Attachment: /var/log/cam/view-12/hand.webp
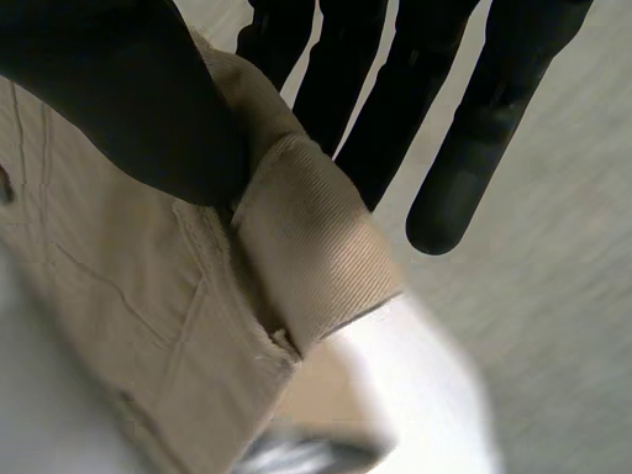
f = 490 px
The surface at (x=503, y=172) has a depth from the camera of 669 mm.
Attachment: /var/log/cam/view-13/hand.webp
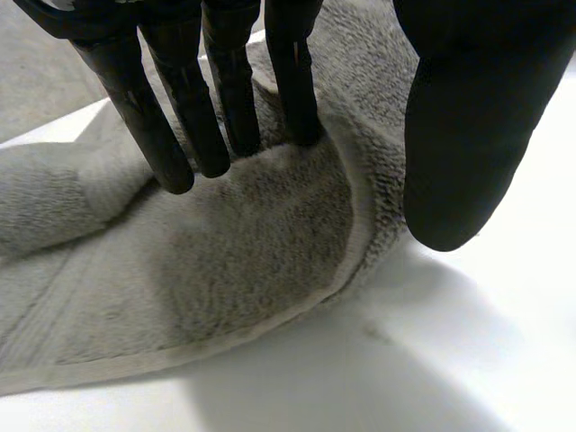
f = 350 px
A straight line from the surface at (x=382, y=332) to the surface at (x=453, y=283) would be 61 mm long.
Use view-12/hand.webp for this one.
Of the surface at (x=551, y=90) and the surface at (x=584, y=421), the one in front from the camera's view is the surface at (x=551, y=90).
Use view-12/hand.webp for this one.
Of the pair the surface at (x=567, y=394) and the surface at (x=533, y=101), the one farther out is the surface at (x=567, y=394).
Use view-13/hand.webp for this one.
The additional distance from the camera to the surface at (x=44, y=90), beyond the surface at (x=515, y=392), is 383 mm.
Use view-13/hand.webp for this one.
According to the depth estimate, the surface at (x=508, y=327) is 217 mm from the camera.
